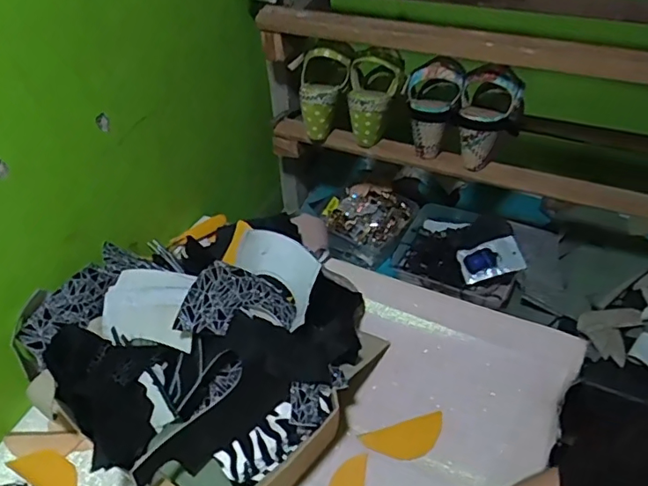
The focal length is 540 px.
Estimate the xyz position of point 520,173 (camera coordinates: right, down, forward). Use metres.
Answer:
(0.277, -0.099, 0.790)

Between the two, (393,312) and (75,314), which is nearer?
(75,314)

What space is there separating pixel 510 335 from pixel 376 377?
189 millimetres

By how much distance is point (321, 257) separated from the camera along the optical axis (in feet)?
2.667

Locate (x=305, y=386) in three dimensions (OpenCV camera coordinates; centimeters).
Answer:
(-2.0, 15.3, 57.7)

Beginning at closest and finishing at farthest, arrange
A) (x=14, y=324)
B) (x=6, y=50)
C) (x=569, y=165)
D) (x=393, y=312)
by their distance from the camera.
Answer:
(x=6, y=50), (x=14, y=324), (x=393, y=312), (x=569, y=165)

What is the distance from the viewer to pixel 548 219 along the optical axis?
1.072 m

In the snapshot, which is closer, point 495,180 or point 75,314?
point 75,314

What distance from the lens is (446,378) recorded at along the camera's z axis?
27.91 inches

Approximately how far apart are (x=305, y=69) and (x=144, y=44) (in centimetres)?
25.0

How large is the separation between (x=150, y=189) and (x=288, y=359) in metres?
0.370

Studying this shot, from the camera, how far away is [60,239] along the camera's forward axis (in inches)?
25.75

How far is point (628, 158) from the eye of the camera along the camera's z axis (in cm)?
89.6

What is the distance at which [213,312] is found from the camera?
61.2cm

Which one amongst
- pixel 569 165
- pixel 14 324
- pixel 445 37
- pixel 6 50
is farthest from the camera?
pixel 569 165

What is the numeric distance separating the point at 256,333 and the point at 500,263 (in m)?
0.492

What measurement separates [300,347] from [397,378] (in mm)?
177

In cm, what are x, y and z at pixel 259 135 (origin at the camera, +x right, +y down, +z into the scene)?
(-12.3, -20.4, 101.9)

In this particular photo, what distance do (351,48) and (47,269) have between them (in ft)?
1.692

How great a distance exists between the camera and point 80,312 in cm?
66.8

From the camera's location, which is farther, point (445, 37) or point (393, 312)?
point (393, 312)

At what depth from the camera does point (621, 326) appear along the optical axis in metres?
0.863

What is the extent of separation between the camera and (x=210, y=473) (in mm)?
557
